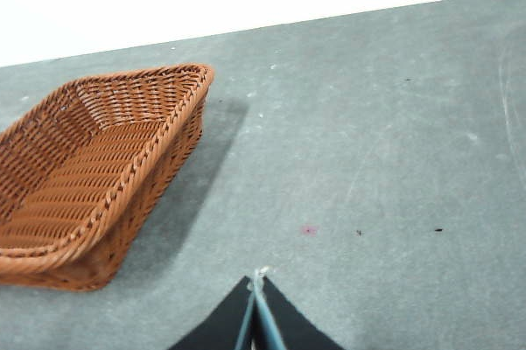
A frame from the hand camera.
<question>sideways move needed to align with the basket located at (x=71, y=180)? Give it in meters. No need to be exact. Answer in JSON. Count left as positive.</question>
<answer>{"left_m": 0.19}</answer>
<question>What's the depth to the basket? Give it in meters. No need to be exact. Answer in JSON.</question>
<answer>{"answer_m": 0.39}</answer>
